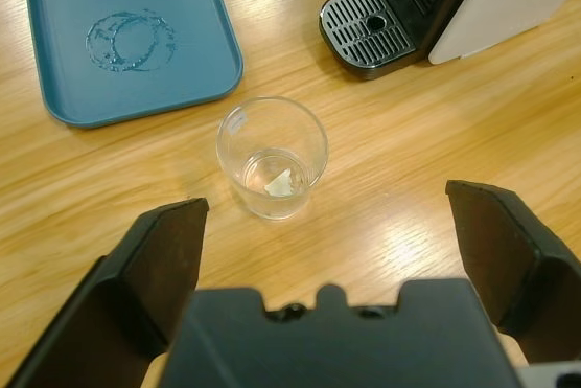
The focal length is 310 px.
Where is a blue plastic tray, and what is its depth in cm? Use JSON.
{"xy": [133, 35], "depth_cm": 28.6}
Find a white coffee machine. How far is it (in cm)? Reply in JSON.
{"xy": [437, 5], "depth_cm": 25.5}
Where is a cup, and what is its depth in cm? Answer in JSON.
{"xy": [270, 141], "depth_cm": 28.7}
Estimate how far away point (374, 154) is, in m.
0.30
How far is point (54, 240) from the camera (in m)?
0.24
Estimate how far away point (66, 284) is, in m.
0.24
